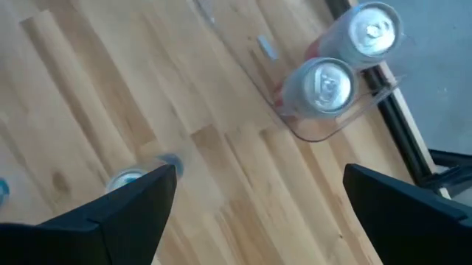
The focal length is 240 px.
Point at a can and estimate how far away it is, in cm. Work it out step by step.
Position in the image: (361, 37)
Opposite edges: (336, 20), (378, 63)
Size in the image = sqrt((378 - 336)^2 + (63 - 20)^2) = 60 px
Real size ≈ 6.2 cm
Depth = focal length * real size / size in the image = 240 * 6.2 / 60 = 24.8 cm
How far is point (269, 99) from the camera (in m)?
0.36
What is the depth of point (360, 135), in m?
0.37
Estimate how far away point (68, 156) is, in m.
0.34
